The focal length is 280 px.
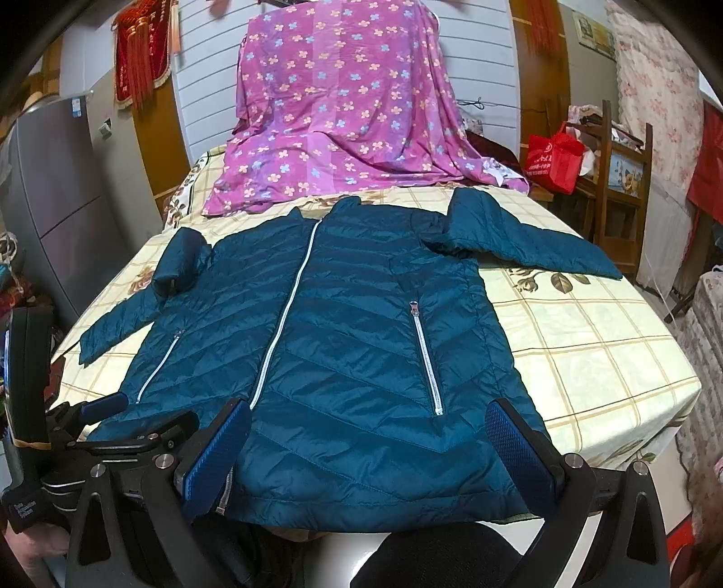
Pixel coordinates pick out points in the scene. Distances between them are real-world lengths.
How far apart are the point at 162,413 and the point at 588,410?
1.581ft

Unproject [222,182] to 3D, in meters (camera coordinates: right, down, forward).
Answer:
(-0.538, -0.527, 0.867)

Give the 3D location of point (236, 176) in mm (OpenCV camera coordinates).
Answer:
(-474, -539, 854)

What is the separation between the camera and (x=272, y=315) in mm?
375

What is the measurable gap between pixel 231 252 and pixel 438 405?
1.799 feet

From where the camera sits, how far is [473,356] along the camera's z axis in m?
0.285

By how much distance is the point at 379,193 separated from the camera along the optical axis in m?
0.834

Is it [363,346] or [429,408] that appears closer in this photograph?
[429,408]

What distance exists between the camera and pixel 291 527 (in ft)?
0.524

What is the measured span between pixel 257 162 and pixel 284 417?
38.27 inches

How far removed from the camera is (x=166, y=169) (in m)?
1.116

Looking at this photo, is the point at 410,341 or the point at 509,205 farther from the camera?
the point at 509,205

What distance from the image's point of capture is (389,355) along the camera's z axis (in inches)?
11.76

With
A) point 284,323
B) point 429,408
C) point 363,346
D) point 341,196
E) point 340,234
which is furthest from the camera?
point 341,196

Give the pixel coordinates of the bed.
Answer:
(610, 344)

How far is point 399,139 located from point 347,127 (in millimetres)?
226

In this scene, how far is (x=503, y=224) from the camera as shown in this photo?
465 mm

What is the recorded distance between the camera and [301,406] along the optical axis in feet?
0.833
